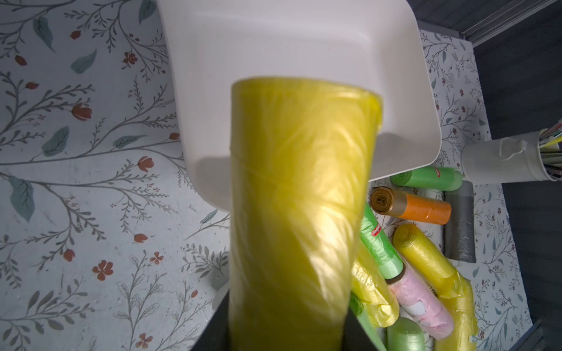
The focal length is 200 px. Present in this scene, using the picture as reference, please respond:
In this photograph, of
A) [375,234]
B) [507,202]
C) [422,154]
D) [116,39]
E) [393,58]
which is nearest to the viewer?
[116,39]

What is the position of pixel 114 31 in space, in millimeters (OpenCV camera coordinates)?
(-185, -151, 219)

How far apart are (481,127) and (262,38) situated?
59.0 cm

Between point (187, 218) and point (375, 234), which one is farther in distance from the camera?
point (375, 234)

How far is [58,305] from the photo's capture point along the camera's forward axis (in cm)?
17.9

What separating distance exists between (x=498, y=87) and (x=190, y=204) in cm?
79.2

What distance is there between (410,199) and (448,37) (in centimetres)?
45.6

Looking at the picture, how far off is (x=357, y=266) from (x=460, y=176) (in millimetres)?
292

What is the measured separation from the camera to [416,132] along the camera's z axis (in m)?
0.311

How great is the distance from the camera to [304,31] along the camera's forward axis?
0.309 metres

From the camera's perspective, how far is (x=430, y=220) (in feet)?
1.100

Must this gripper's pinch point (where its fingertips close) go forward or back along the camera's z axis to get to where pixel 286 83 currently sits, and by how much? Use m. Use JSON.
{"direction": "back", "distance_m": 0.050}

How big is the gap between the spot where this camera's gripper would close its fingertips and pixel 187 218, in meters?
0.170

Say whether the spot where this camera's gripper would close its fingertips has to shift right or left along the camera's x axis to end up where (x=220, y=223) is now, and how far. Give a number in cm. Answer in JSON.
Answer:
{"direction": "left", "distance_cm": 7.3}

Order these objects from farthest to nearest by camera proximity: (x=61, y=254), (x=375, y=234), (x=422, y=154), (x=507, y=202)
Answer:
(x=507, y=202) > (x=422, y=154) > (x=375, y=234) > (x=61, y=254)

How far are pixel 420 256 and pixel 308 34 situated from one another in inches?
14.69

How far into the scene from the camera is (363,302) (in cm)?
26.4

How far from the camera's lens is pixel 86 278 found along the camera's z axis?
0.619 ft

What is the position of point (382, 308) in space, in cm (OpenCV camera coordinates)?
(13.6, 16.6, 26.2)

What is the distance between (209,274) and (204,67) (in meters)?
0.235

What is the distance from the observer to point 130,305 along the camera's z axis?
199 mm

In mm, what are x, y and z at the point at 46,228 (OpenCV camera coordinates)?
(-216, 46, 182)

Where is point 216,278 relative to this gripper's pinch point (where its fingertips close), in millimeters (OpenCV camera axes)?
(-76, 63, 137)

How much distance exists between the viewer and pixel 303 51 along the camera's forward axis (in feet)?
1.004

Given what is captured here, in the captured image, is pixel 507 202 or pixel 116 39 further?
pixel 507 202

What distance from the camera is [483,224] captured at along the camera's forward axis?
46.0 centimetres

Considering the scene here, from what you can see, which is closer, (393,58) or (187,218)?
(187,218)
